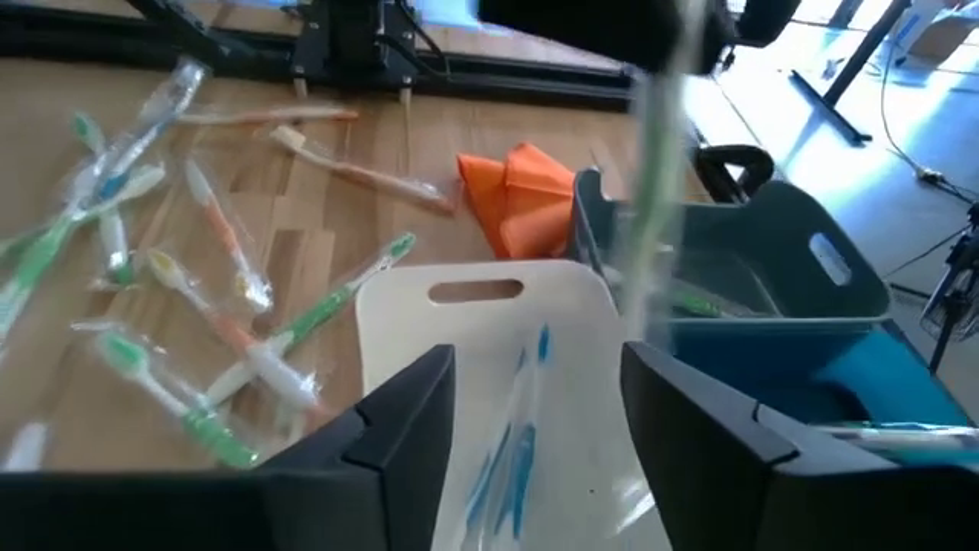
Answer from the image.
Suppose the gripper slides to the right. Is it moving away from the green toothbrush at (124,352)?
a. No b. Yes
b
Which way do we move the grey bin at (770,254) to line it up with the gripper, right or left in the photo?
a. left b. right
a
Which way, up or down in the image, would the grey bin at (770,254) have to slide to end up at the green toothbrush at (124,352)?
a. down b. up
a
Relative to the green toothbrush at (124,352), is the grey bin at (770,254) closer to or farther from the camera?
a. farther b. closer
a
